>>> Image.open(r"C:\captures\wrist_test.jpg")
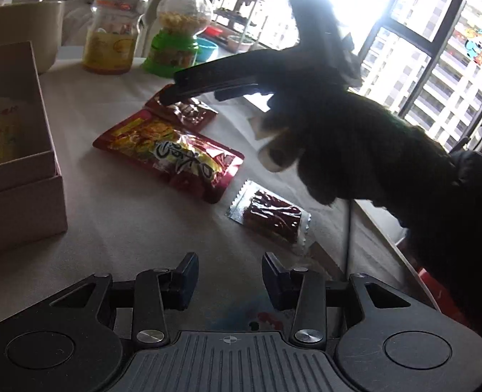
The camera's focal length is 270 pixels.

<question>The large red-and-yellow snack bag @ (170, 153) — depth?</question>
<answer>The camera is 22.0 cm from the large red-and-yellow snack bag @ (170, 153).</answer>
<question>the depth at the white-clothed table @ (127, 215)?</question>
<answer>I'd say 18.0 cm.</answer>
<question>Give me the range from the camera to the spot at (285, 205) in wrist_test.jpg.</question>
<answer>Its depth is about 25.0 cm.</answer>
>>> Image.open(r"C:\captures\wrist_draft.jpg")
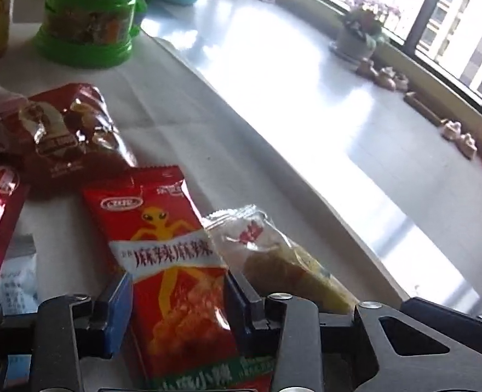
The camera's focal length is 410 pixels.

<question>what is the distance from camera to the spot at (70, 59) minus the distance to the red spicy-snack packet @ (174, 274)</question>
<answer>by 10.5 cm</answer>
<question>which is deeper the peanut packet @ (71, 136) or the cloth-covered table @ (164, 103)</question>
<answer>The cloth-covered table is more distant.</answer>
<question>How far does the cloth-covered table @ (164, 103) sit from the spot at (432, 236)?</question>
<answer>Estimated: 135.6 cm.</answer>
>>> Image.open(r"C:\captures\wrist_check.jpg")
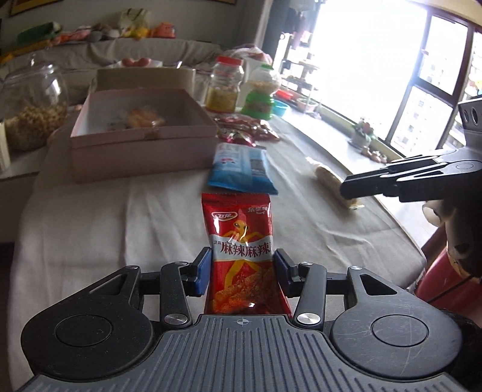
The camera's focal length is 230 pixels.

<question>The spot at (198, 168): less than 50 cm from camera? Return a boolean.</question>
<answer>True</answer>
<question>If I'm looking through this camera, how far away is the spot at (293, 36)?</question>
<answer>Looks like 255.5 cm.</answer>
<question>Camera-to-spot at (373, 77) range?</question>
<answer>Around 233.8 cm.</answer>
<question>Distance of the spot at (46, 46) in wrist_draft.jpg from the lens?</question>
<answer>About 28.5 cm.</answer>
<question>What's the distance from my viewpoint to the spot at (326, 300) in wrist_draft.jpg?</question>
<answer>Somewhere near 18.8 cm.</answer>
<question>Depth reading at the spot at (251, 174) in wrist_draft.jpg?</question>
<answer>27.0 cm, roughly.</answer>
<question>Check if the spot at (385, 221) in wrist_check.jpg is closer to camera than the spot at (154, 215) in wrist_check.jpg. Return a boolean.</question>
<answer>False</answer>
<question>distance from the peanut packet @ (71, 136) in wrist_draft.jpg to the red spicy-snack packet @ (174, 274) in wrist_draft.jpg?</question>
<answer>Estimated: 9.9 cm.</answer>
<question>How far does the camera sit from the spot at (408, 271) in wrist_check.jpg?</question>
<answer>It's 23.9 cm away.</answer>
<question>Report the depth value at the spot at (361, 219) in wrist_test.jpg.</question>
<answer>Close to 29.2 cm.</answer>
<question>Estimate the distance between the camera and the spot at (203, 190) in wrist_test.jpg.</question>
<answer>About 21.3 cm.</answer>
